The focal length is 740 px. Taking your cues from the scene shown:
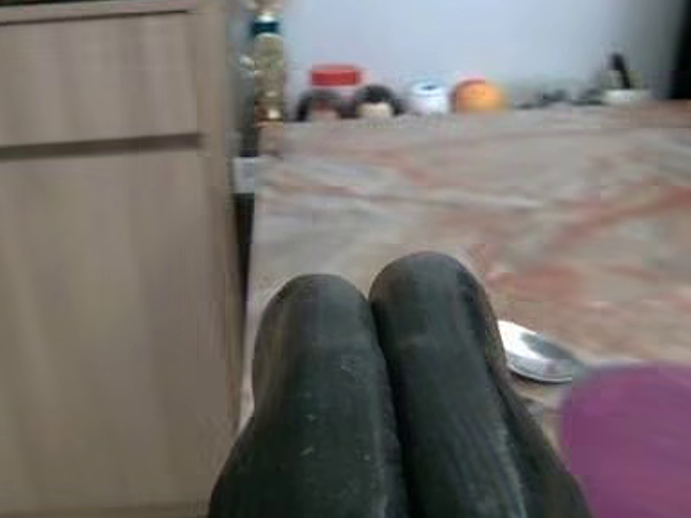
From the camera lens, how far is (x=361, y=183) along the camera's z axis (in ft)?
2.263

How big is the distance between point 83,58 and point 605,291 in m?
0.699

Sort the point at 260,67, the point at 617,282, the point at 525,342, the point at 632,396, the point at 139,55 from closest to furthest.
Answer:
the point at 632,396 → the point at 525,342 → the point at 617,282 → the point at 139,55 → the point at 260,67

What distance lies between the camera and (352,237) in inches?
22.26

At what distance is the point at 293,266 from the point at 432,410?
0.450 m

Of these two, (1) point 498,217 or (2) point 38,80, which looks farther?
(2) point 38,80

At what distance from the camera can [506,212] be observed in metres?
0.603

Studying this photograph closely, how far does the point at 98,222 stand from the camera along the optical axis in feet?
3.178

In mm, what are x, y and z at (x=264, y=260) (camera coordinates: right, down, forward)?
(-61, 1, 532)

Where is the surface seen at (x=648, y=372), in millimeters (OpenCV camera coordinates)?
(96, 36, 234)

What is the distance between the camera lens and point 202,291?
1023 millimetres

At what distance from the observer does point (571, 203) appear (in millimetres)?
621

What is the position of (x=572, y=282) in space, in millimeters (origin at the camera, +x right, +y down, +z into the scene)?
(147, 15, 478)

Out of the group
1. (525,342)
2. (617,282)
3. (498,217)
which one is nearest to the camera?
(525,342)

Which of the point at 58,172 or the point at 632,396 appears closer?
the point at 632,396

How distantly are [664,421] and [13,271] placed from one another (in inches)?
37.27

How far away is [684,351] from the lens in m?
0.396

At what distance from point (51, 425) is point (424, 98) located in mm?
899

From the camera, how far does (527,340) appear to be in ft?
1.256

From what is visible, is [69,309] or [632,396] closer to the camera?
[632,396]

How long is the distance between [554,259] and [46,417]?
2.843 feet

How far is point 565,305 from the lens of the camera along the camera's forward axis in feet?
1.471

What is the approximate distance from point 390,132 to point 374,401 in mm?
811
